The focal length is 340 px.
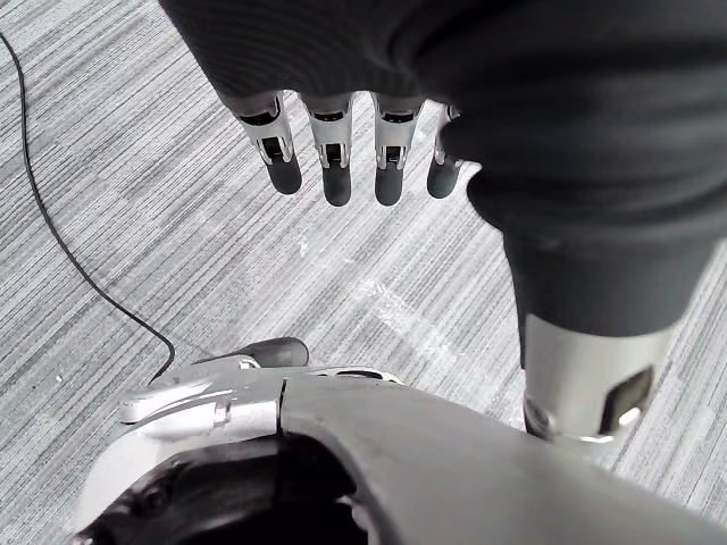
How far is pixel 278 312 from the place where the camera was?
1.823 ft

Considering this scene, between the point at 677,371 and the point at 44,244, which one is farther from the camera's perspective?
the point at 677,371

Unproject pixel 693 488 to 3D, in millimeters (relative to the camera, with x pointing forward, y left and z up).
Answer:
(664, -629, -404)

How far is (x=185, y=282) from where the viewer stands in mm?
537

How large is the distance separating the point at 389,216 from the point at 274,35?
0.537 metres

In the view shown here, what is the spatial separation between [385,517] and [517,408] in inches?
24.47

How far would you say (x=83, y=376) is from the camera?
0.508 metres

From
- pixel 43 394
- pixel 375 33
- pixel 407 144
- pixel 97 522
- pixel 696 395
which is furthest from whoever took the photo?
pixel 696 395

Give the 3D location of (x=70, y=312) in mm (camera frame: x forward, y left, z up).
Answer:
(519, 457, -45)

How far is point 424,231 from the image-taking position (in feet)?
2.005

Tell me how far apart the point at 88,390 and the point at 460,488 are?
62.4 cm

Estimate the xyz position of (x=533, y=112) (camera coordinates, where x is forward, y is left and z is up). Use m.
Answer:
(0.053, -0.025, 0.026)

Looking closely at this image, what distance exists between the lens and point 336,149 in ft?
0.541

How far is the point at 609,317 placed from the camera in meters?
0.065

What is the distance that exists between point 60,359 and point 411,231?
57.9 cm

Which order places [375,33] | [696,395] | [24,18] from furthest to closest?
[696,395] → [24,18] → [375,33]

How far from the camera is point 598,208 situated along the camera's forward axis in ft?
0.184

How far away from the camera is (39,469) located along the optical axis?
1.583ft

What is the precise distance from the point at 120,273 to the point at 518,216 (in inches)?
24.60

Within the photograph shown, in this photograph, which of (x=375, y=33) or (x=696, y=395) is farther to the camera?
(x=696, y=395)

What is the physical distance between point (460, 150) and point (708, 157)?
0.037m

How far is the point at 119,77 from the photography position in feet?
1.909

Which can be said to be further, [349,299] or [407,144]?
[349,299]
